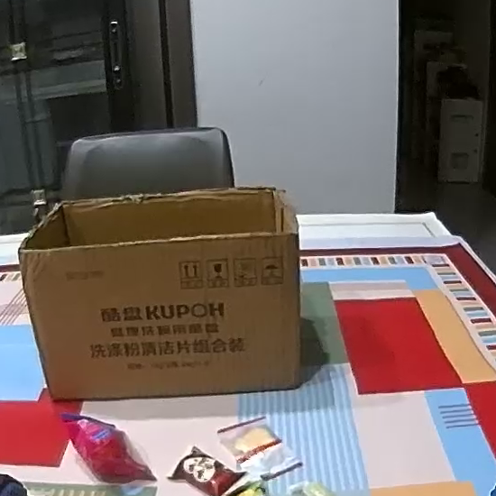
For my lab report, what is the width of the cardboard box at <152, 295>?
A: 18.7 in
B: 2.1 in
C: 9.0 in
D: 4.3 in
C
Let me know the depth of the cardboard box at <152, 295>.
A: 17.6 in
B: 30.4 in
A
